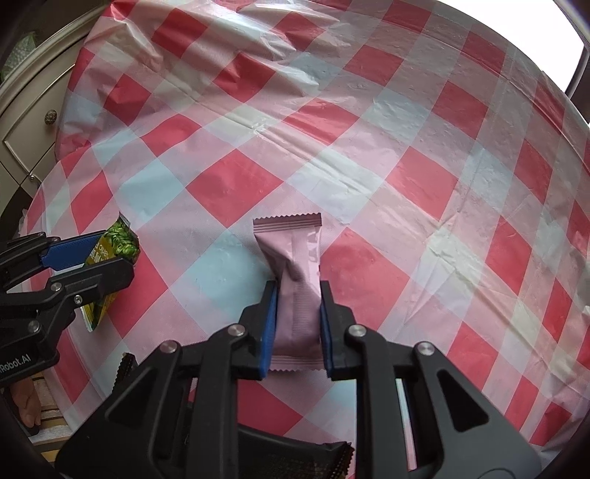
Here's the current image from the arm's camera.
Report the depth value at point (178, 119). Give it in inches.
Approximately 7.9 inches
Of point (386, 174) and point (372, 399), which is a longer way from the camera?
Point (386, 174)
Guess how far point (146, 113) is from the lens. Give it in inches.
Approximately 8.1 inches
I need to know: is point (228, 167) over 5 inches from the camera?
Yes
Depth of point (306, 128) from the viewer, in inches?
Approximately 7.6 inches
